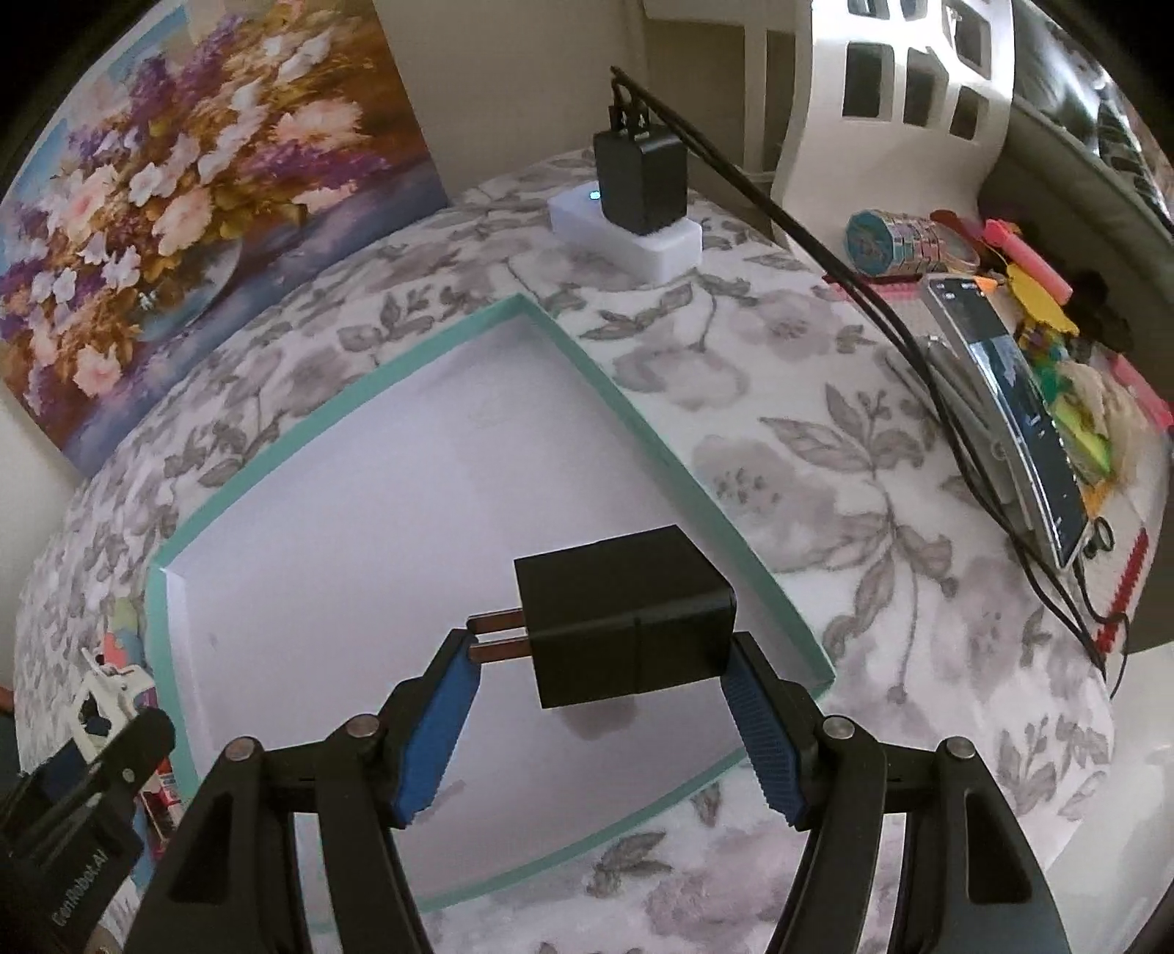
versus the black plug adapter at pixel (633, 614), the white charger in camera depth: farther
Vertical direction of the black plug adapter from the white charger in the frame: down
